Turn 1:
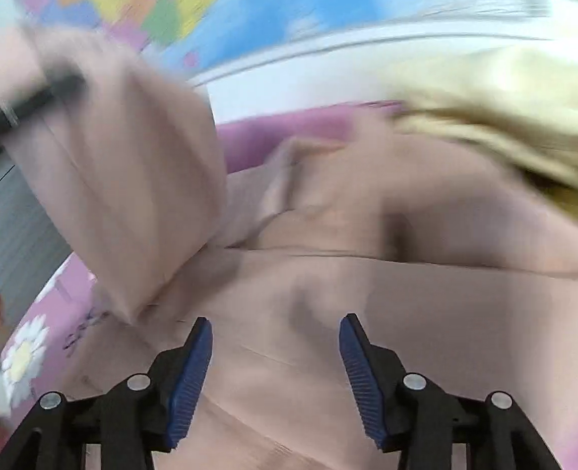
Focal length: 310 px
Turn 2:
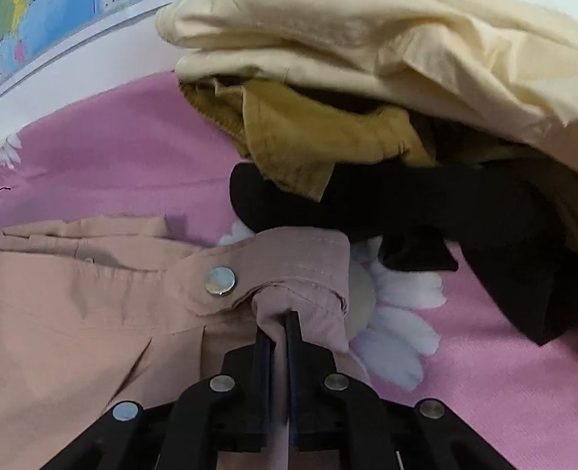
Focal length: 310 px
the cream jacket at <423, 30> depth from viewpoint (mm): 88
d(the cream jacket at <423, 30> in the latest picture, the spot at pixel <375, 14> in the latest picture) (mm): 19
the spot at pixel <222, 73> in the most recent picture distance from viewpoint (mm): 143
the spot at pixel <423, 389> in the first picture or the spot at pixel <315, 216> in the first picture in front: spot at pixel <423, 389> in the first picture
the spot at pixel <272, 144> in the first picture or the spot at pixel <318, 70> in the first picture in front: spot at pixel <318, 70> in the first picture
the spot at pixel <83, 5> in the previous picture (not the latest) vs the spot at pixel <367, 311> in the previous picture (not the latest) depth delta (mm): 175
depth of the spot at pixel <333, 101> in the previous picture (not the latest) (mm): 361
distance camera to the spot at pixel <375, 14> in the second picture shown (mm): 93
